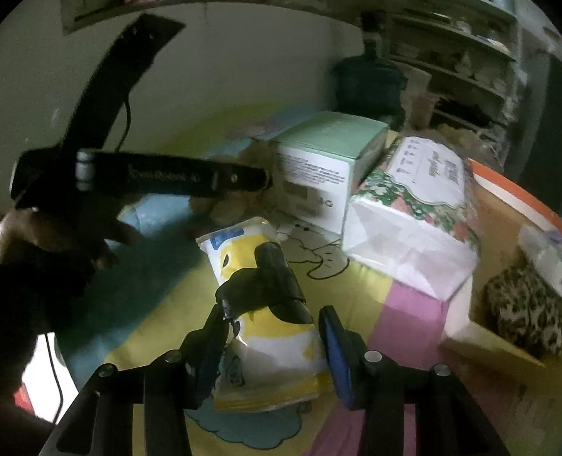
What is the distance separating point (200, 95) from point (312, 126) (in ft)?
1.100

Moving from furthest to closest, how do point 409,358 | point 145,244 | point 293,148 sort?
point 145,244 > point 293,148 > point 409,358

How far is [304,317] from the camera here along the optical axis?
10.0 cm

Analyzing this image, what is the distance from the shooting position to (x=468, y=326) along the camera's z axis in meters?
0.077

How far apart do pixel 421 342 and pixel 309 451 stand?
8.5cm

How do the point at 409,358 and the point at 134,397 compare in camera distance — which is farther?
the point at 409,358

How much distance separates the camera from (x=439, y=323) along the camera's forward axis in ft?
0.364

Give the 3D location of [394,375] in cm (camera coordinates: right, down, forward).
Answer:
(3.8, 4.7, 6.0)

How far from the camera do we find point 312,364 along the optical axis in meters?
0.085

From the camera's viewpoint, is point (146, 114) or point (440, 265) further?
point (146, 114)

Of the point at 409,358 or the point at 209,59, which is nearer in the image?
the point at 409,358

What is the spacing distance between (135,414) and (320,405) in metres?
0.105

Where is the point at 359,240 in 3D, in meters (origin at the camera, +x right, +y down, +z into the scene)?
(0.046, 0.007, 0.134)

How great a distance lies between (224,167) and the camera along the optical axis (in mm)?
142

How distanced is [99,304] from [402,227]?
211 mm

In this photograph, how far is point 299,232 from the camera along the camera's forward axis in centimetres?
17.4

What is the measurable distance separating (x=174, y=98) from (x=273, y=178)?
1.030 ft

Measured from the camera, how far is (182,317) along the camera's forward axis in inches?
5.15

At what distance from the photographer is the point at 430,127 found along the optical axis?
1122 mm

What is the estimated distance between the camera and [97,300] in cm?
13.9

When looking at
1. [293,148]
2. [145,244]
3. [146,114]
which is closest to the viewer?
[293,148]

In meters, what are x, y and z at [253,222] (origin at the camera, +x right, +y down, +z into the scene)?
(-0.016, -0.003, 0.142)

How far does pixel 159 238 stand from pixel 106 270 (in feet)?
0.189
